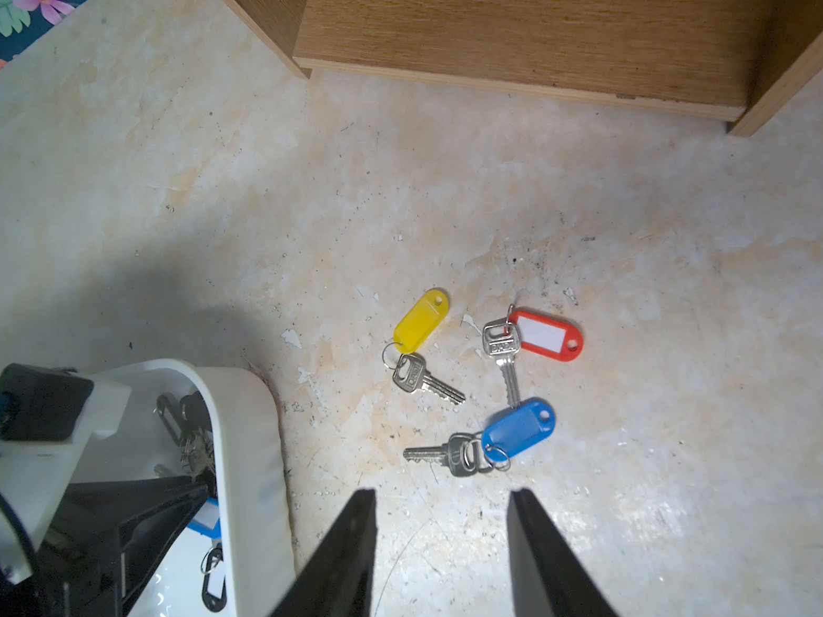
Reading the image line by line, starting at the top like a page of text, which of the blue-tagged key at <518, 428> or the yellow-tagged key at <421, 320> comes later?
The blue-tagged key.

If objects were handed over in order from the top of the image to the bottom, which of the blue-tagged key at <518, 428> or the yellow-tagged key at <421, 320> would be handed over last?
The blue-tagged key.

Suppose someone exchanges the positions of the yellow-tagged key at <421, 320> and the red-tagged key at <545, 335>; where would the yellow-tagged key at <421, 320> sit relative to the red-tagged key at <545, 335> in the photo, left or right?
Right.

